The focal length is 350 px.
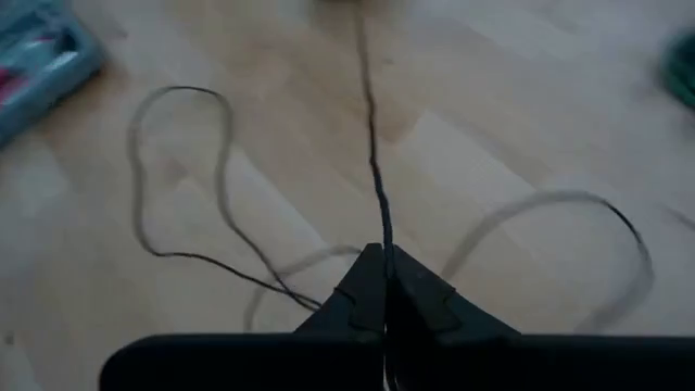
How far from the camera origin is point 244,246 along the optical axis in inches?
10.15

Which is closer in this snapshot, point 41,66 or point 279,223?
point 279,223

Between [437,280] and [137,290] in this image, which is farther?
[137,290]

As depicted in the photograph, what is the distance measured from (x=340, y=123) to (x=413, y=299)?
0.23 m

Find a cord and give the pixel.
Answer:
(386,230)

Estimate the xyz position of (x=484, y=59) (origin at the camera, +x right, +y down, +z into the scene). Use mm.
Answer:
(109, -113, 288)

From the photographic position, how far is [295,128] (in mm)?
289

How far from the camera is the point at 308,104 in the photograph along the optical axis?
296mm

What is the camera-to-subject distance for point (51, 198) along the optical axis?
299 millimetres

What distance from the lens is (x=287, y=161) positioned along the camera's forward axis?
27.9 centimetres

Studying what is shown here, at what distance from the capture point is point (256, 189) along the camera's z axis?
273 millimetres

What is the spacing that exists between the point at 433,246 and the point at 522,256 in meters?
0.06

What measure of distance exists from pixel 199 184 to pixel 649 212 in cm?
32.1

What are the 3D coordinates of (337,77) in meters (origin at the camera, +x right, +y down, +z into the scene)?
(-0.013, -0.102, 0.302)

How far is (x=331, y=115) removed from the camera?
289 mm

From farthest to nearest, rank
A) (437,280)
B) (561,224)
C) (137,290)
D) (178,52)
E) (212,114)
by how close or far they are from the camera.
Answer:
1. (178,52)
2. (212,114)
3. (137,290)
4. (561,224)
5. (437,280)

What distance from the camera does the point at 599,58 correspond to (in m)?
0.27

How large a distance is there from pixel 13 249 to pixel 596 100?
47.4cm
